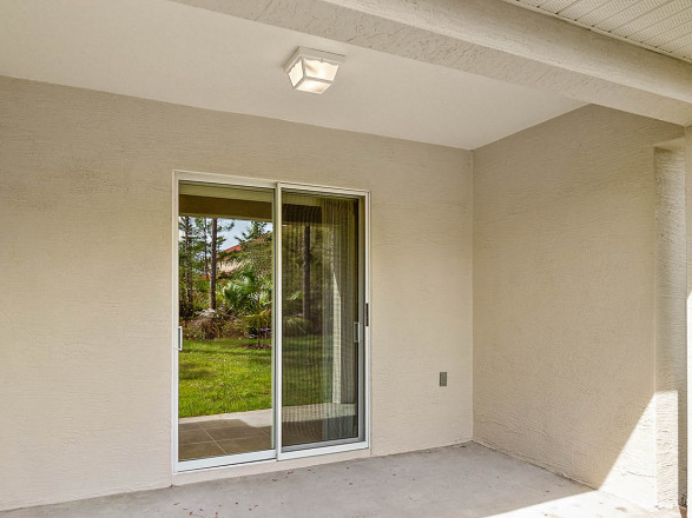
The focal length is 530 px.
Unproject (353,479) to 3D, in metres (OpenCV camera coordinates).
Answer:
(0.05, 1.61, 3.71)

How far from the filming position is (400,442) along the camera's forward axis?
4352mm

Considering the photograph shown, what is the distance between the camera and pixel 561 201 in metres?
3.94

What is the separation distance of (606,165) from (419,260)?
1628mm

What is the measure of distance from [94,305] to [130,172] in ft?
3.02

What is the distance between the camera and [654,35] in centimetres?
234

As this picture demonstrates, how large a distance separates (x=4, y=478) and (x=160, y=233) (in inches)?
70.6

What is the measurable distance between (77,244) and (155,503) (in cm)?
174

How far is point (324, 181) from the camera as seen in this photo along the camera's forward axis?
4.27 m

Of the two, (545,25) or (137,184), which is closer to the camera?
(545,25)

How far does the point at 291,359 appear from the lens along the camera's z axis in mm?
4122

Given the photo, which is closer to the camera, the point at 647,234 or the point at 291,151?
the point at 647,234

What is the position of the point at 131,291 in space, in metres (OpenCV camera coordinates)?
(-1.45, 0.23, 3.58)

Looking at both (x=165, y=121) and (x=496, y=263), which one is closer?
(x=165, y=121)

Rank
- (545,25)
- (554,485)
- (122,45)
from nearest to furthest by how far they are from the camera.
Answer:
(545,25), (122,45), (554,485)

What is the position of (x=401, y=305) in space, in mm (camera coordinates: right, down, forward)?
(473, 408, 4471)

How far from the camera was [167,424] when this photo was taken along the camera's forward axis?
11.8 feet

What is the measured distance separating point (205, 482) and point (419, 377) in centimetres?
191

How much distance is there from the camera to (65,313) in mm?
3390

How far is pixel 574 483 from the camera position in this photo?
3.59 m

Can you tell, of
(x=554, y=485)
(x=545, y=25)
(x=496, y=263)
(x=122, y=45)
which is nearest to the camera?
(x=545, y=25)

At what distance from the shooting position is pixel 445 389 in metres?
4.60

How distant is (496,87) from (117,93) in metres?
2.48
